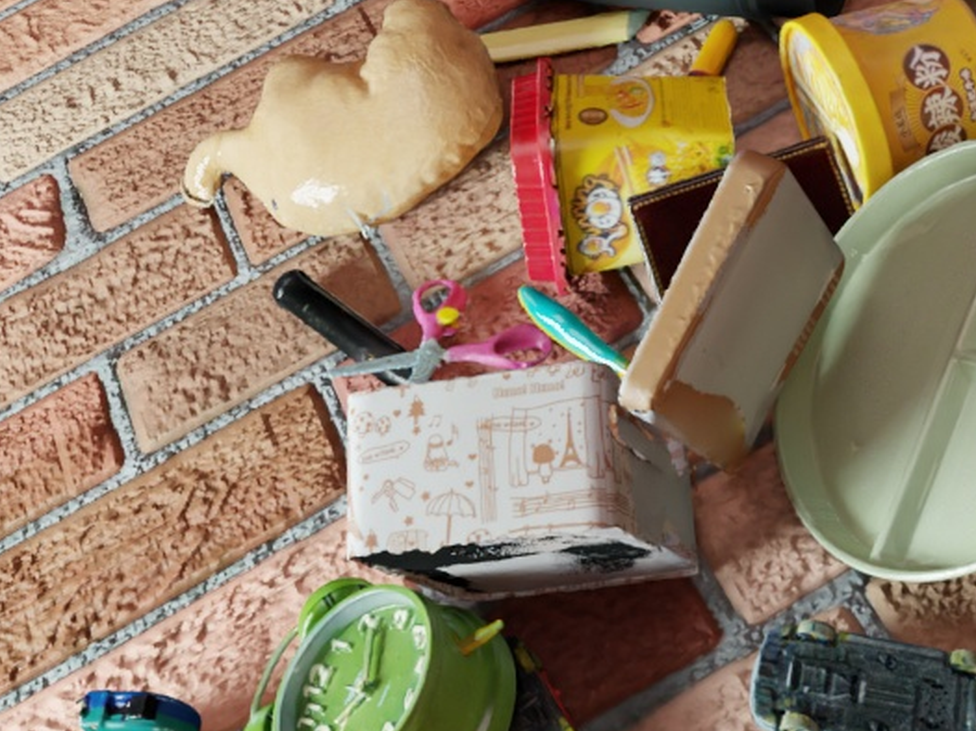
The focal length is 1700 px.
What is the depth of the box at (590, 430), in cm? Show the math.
Edge pixels: (349, 555), (840, 255)
True size ≈ 27.6 cm
Apparent size = √((840 - 349)² + (555 - 255)²) = 575 px
Distance = focal length · true size / apparent size = 1700 · 27.6 / 575 = 81.6 cm
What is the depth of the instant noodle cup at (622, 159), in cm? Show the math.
Edge pixels: (549, 61), (549, 287)
True size ≈ 13.1 cm
Apparent size = 287 - 61 = 226 px
Distance = focal length · true size / apparent size = 1700 · 13.1 / 226 = 98.5 cm
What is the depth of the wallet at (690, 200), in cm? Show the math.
Edge pixels: (640, 247), (847, 176)
True size ≈ 12.0 cm
Apparent size = √((847 - 640)² + (247 - 176)²) = 219 px
Distance = focal length · true size / apparent size = 1700 · 12.0 / 219 = 93.2 cm
